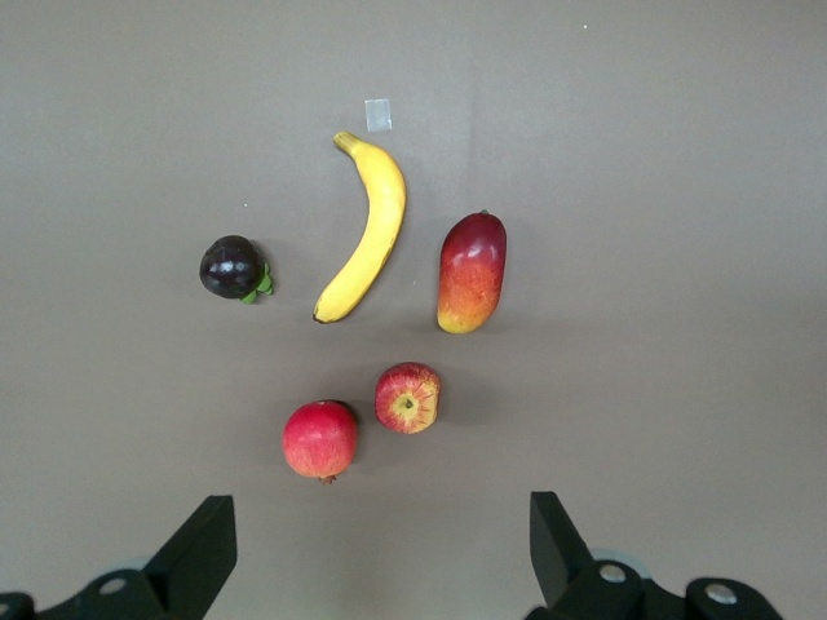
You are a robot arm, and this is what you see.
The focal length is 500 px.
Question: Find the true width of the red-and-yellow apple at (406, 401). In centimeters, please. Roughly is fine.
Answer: about 6 cm

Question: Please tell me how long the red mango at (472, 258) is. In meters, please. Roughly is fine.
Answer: about 0.11 m

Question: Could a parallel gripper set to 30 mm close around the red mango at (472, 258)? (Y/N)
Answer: N

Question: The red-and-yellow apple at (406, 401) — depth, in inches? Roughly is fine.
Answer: about 19 in

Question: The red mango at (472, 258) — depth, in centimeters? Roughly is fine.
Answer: about 46 cm

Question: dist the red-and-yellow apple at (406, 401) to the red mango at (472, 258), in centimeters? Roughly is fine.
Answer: about 15 cm

